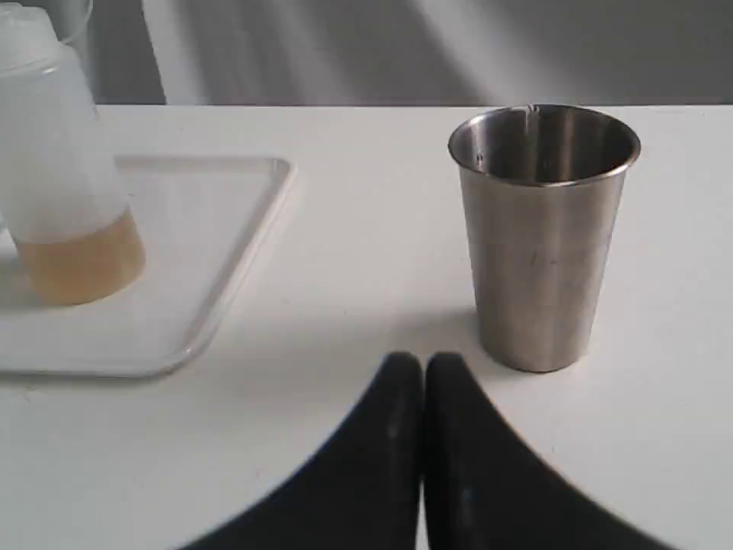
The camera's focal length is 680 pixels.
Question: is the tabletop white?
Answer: yes, the tabletop is white.

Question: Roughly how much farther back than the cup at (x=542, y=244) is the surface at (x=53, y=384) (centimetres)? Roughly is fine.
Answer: 9

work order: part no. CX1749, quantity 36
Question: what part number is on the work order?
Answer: the part number is CX1749.

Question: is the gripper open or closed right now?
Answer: the gripper looks closed, with its two dark fingers together.

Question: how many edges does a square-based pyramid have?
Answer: a square-based pyramid has eight edges.

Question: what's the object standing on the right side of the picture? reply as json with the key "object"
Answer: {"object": "metal cup"}

